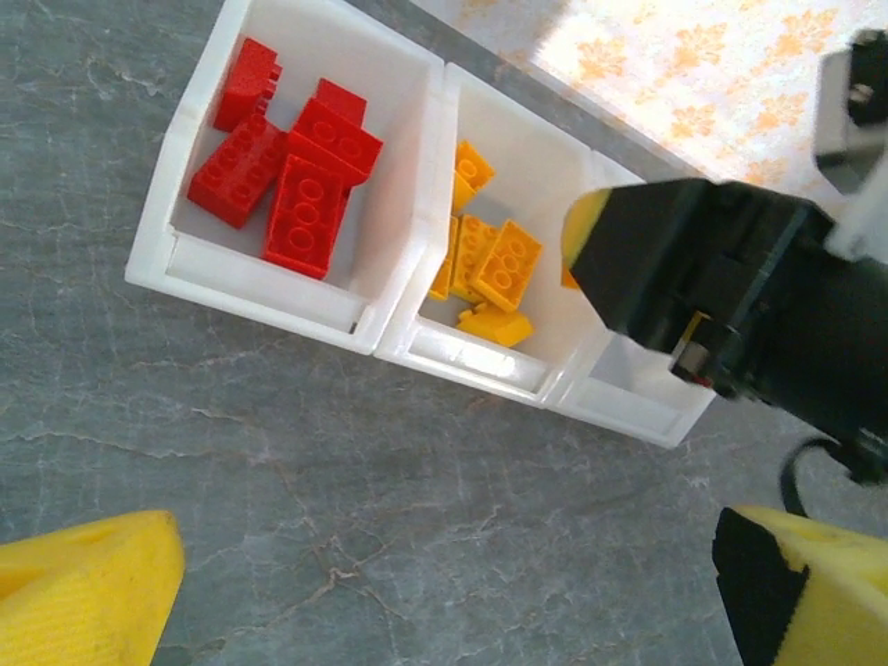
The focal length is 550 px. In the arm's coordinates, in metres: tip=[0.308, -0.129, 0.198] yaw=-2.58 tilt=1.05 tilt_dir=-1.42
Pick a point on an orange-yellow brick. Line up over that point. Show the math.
Orange-yellow brick: at (476, 235)
Going straight down, the gripper lands at: (204, 579)
Error right in the picture: about 0.138 m
Error up in the picture: about 0.224 m
Picture right, in the arm's axes = (cos(yaw), sin(yaw)) = (cos(-2.58), sin(-2.58)) = (-0.846, -0.533)
Picture up, in the arm's axes = (-sin(yaw), cos(yaw)) = (0.533, -0.846)
Move = error right * picture right + error up * picture up = 0.138 * (-0.846, -0.533) + 0.224 * (0.533, -0.846) = (0.003, -0.263) m
New position = tip + move = (0.308, -0.129) + (0.003, -0.263) = (0.311, -0.392) m
Length of the move = sqrt(0.003^2 + (-0.263)^2) = 0.263 m
Lined up before the move (within 0.02 m)? 0.263 >= 0.02, so no
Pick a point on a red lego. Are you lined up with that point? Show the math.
Red lego: at (229, 186)
Going straight down, the gripper lands at: (204, 579)
Error right in the picture: about -0.027 m (measured parallel to the ground, though from here the point appears right of the landing spot)
Error up in the picture: about 0.187 m
Picture right, in the arm's axes = (cos(yaw), sin(yaw)) = (cos(-2.58), sin(-2.58)) = (-0.846, -0.533)
Picture up, in the arm's axes = (-sin(yaw), cos(yaw)) = (0.533, -0.846)
Move = error right * picture right + error up * picture up = -0.027 * (-0.846, -0.533) + 0.187 * (0.533, -0.846) = (0.123, -0.144) m
New position = tip + move = (0.308, -0.129) + (0.123, -0.144) = (0.431, -0.273) m
Length of the move = sqrt(0.123^2 + (-0.144)^2) = 0.189 m
Lined up (within 0.02 m)? 0.189 >= 0.02, so no
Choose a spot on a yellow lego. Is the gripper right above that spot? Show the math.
Yellow lego: at (501, 276)
Going straight down, the gripper lands at: (204, 579)
Error right in the picture: about 0.140 m
Error up in the picture: about 0.180 m
Picture right, in the arm's axes = (cos(yaw), sin(yaw)) = (cos(-2.58), sin(-2.58)) = (-0.846, -0.533)
Picture up, in the arm's axes = (-sin(yaw), cos(yaw)) = (0.533, -0.846)
Move = error right * picture right + error up * picture up = 0.140 * (-0.846, -0.533) + 0.180 * (0.533, -0.846) = (-0.023, -0.227) m
New position = tip + move = (0.308, -0.129) + (-0.023, -0.227) = (0.285, -0.356) m
Length of the move = sqrt((-0.023)^2 + (-0.227)^2) = 0.228 m
Lined up (within 0.02 m)? 0.228 >= 0.02, so no
